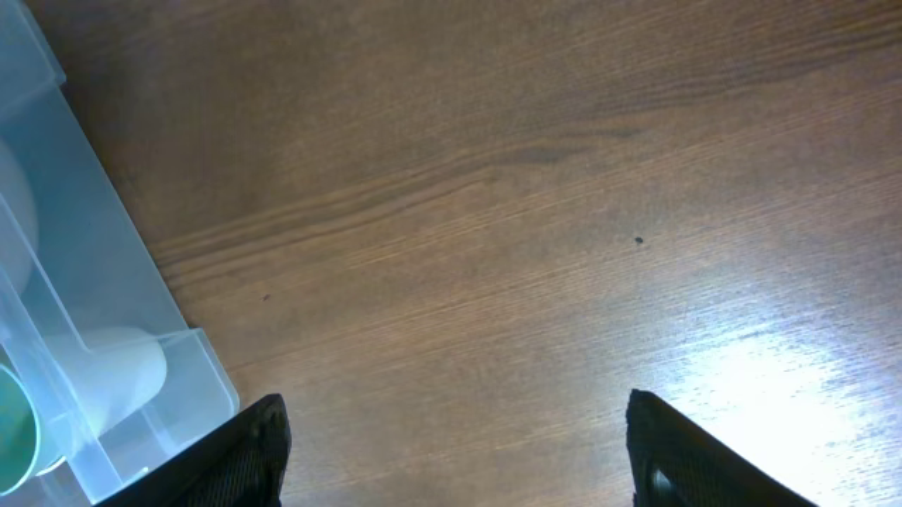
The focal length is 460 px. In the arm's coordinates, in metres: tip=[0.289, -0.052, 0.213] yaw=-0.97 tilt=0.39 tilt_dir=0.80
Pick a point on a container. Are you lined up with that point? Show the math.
Container: pixel (89, 307)
Where the gripper would land: (474, 287)
Offset right in the picture ≈ -0.290 m
Offset up in the picture ≈ -0.021 m
Picture right, in the arm's axes = (cos(yaw), sin(yaw)) = (cos(-0.97), sin(-0.97)) = (0.565, -0.825)
Picture up, in the arm's axes = (-sin(yaw), cos(yaw)) = (0.825, 0.565)
Move = offset right × picture right + offset up × picture up = -0.290 × (0.565, -0.825) + (-0.021) × (0.825, 0.565) = (-0.181, 0.227) m
Goal = tip + move = (0.289, -0.052) + (-0.181, 0.227) = (0.108, 0.175) m
Length of the move = √((-0.181)² + 0.227²) = 0.290 m
Lined up (within 0.02 m)? 0.290 ≥ 0.02, so no
